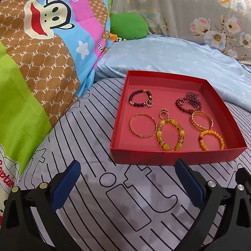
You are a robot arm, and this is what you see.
camera depth of the point at (62,103)	26.5 centimeters
straight-line distance the point at (82,207) to the point at (62,103)	23.6 centimeters
the point at (82,207) range from camera	13.7 centimeters
depth difference (the point at (133,45) farther than the point at (160,215))	43.2 centimeters
the point at (146,154) range from camera	14.9 centimeters
the point at (110,225) range from camera	12.0 centimeters
depth of the point at (137,216)	12.9 centimeters
